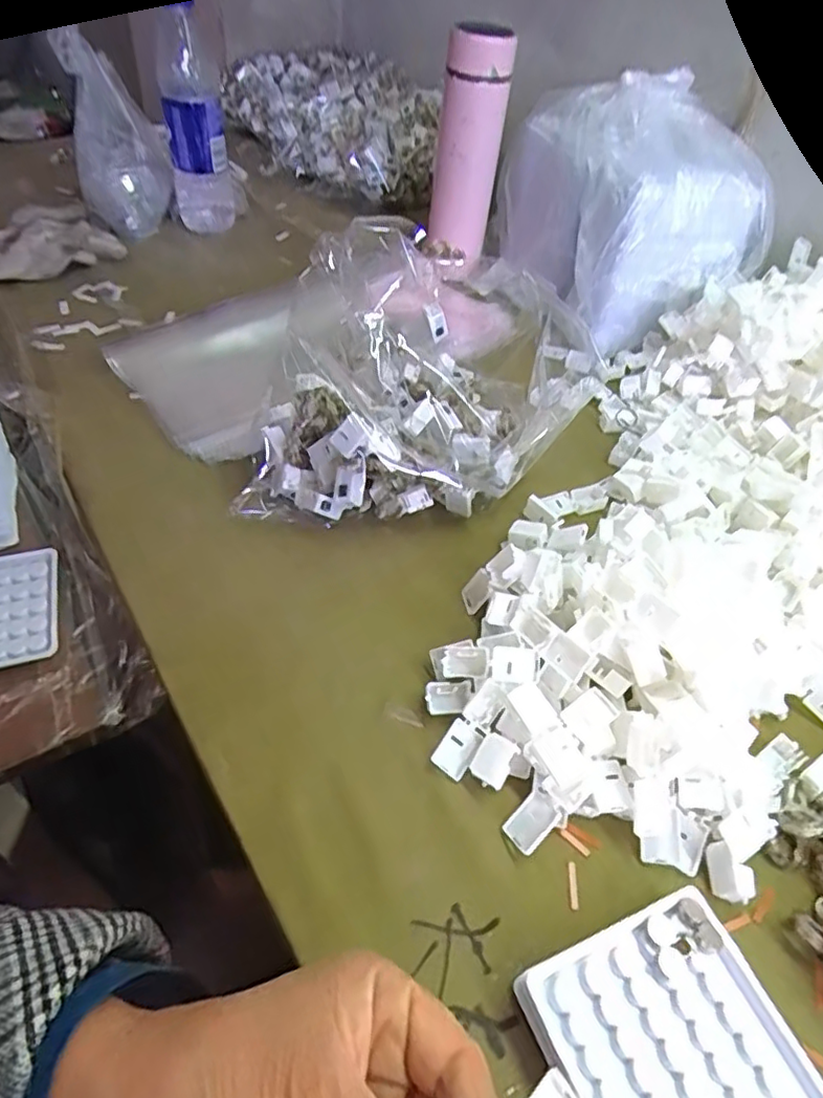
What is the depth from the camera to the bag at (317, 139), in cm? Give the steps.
Edges: (221, 103), (441, 103)
Physical size across the line of sight ~ 30.7 cm
Apparent size = 441 - 221 = 220 px
Focal length ~ 640 px
Depth = focal length * physical size / apparent size = 640 * 30.7 / 220 = 89.3 cm
